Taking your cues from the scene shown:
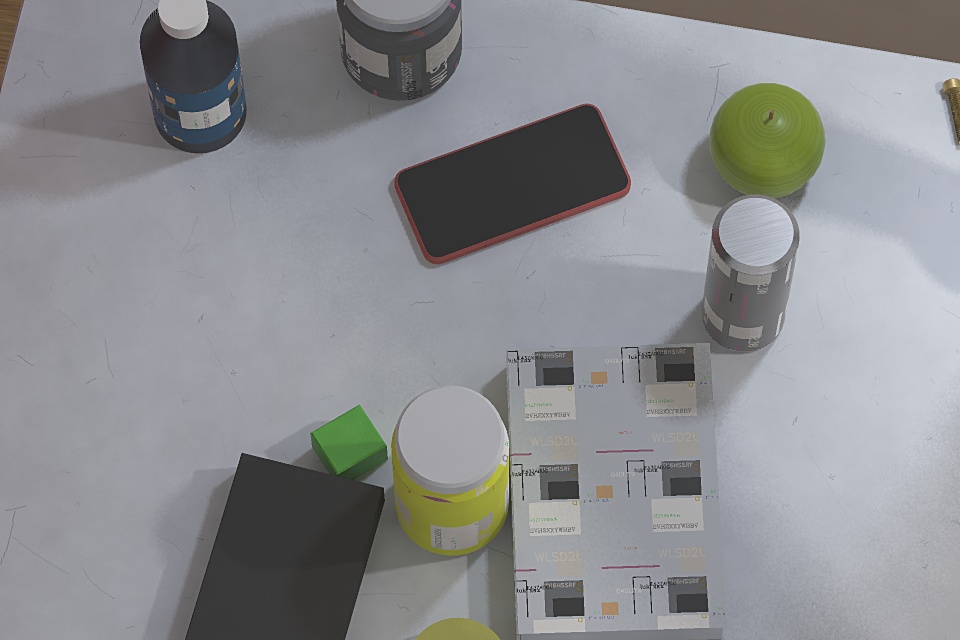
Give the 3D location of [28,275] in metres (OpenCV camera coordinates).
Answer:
(-0.289, -0.028, 2.423)

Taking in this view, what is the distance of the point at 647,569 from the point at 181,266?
0.365 m

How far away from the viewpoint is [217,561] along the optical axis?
2.321 m

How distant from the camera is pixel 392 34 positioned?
2380 mm

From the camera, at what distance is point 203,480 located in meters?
2.370

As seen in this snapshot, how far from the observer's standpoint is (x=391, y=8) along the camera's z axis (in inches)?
93.24

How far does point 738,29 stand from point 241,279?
368mm

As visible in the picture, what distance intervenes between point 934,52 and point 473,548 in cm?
93.9

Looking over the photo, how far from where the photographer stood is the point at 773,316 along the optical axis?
2.354 m

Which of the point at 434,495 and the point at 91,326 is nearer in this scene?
the point at 434,495

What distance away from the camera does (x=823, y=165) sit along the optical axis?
2449 mm

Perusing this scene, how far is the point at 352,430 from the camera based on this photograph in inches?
92.60

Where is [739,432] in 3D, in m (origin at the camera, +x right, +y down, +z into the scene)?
(0.163, 0.071, 2.380)

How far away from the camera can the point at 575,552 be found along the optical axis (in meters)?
2.318

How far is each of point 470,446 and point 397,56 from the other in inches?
11.50

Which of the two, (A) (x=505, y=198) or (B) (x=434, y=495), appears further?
(A) (x=505, y=198)
